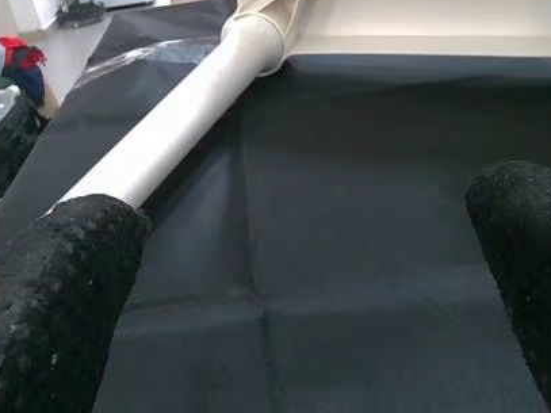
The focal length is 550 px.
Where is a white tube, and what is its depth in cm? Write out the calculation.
Pixel: (155, 146)
Edges: (159, 103), (197, 140)
Size in the image = √((197 - 159)² + (140 - 103)²) = 53 px
Real size ≈ 3.2 cm
Distance = focal length · real size / size in the image = 550 · 3.2 / 53 = 33.2 cm
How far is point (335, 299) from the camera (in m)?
0.22
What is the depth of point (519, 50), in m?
0.37
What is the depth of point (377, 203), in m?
0.27
